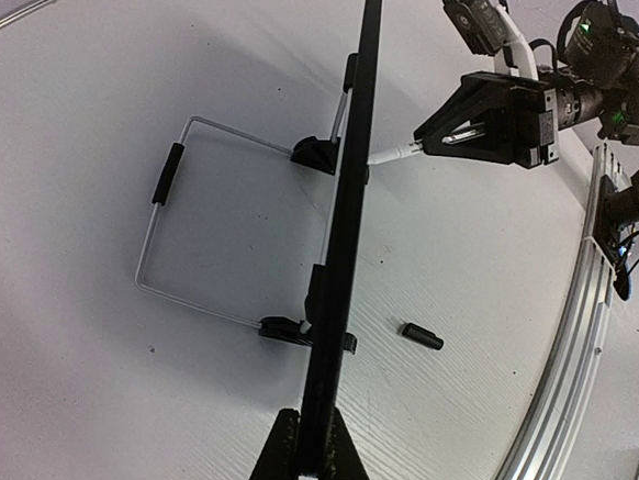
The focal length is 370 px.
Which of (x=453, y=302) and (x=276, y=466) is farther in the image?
(x=453, y=302)

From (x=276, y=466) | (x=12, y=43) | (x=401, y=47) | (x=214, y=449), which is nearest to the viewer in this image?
(x=276, y=466)

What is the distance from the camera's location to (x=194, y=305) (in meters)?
0.260

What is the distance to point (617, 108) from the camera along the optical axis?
0.264 meters

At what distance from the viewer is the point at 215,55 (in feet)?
1.126

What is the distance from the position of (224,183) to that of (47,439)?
0.803 feet

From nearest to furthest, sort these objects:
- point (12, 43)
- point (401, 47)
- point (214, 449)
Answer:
point (214, 449) → point (12, 43) → point (401, 47)

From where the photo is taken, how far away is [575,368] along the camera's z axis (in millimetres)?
381

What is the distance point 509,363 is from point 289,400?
0.246 metres

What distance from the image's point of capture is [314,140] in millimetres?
339

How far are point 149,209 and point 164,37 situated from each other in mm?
198

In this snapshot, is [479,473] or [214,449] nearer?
[214,449]

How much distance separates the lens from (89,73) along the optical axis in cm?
28.4

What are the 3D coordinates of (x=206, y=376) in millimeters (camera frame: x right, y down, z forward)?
(-80, 97, 247)

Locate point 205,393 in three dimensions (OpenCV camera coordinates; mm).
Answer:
(-80, 110, 242)

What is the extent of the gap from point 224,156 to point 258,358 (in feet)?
0.557

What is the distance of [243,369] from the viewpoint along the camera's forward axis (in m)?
0.258

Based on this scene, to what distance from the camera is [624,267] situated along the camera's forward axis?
0.517m

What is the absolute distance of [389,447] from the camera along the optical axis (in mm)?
277

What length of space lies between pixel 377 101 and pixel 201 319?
30.1 centimetres

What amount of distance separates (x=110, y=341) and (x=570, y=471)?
51.3 cm

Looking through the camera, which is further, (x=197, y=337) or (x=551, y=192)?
(x=551, y=192)

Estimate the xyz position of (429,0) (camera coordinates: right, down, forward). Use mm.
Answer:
(204, -436, 567)
